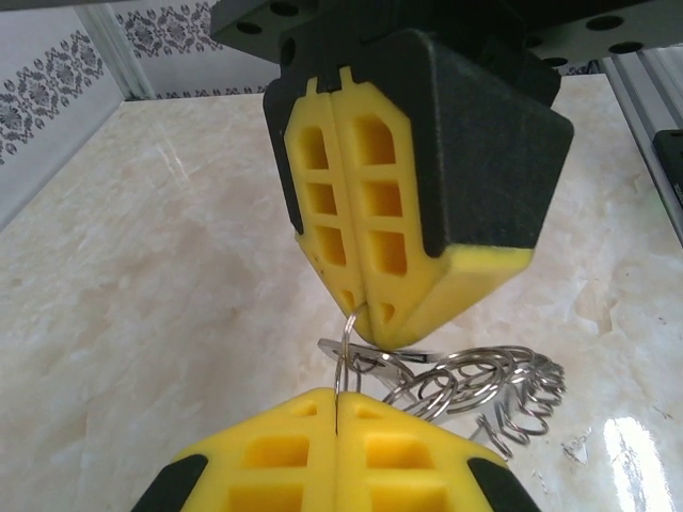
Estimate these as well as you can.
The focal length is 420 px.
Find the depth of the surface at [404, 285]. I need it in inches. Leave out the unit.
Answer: 3.5
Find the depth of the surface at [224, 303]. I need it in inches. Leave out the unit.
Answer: 14.7
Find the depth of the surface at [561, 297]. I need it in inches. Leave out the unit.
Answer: 12.6
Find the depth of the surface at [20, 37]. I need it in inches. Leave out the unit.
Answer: 22.1
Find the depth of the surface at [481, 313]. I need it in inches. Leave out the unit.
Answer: 12.7
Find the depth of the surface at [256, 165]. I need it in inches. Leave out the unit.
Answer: 19.8
